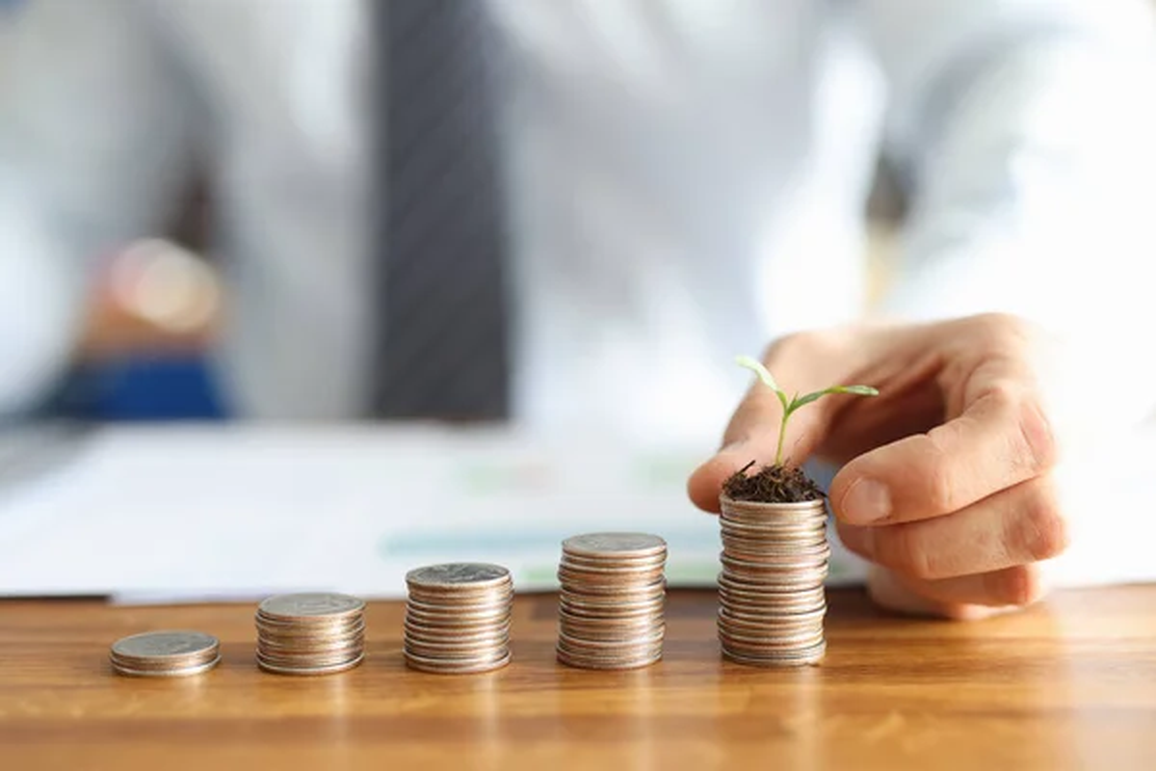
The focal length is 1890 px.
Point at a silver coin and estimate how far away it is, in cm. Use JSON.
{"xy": [166, 671], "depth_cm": 42.3}
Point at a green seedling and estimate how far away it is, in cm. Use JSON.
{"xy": [796, 398], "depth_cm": 45.5}
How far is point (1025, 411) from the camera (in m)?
0.432
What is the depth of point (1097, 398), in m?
0.452
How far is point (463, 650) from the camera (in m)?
0.424
